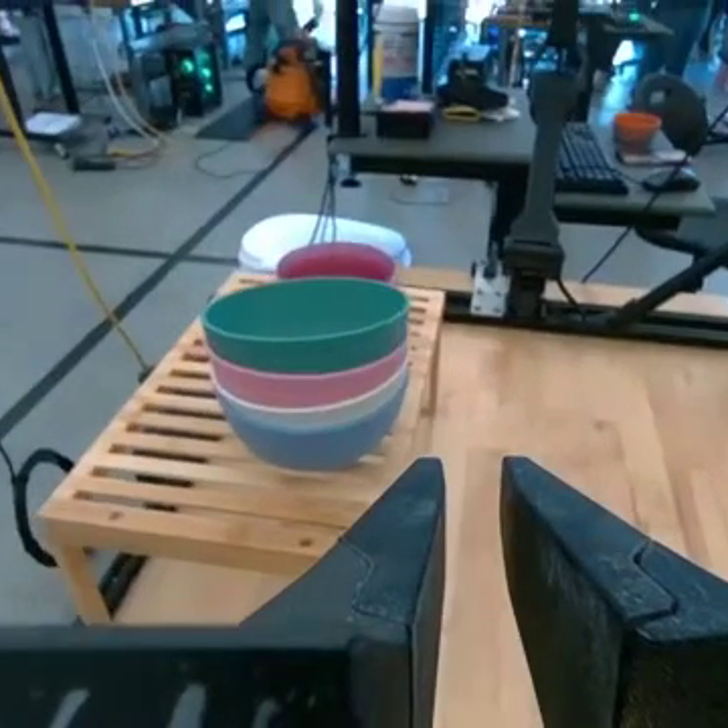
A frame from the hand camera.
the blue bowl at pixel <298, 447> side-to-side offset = Left 4 in.
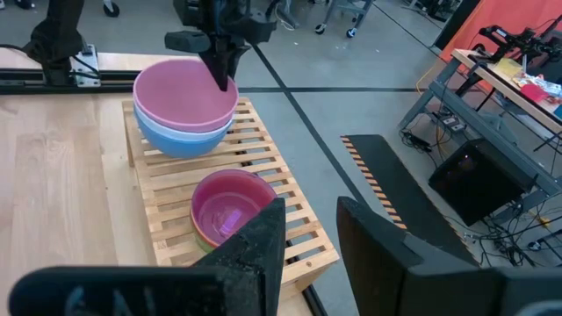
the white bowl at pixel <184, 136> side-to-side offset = Left 6 in.
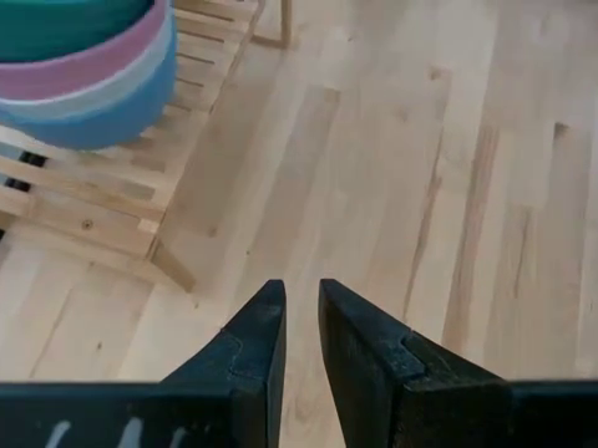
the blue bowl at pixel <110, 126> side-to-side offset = Left 5 in.
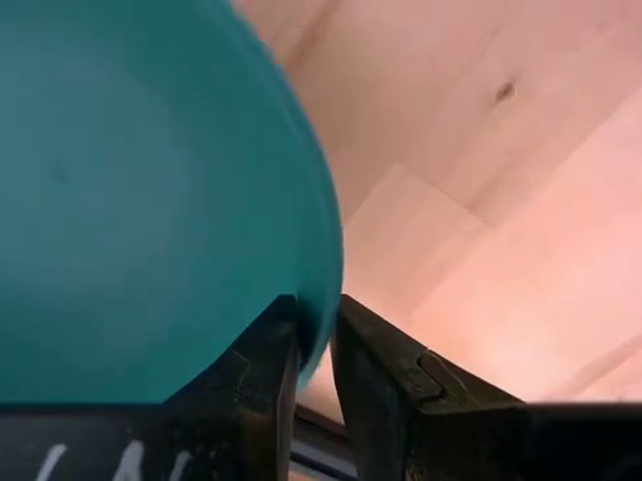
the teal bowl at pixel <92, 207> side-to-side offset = Left 3 in.
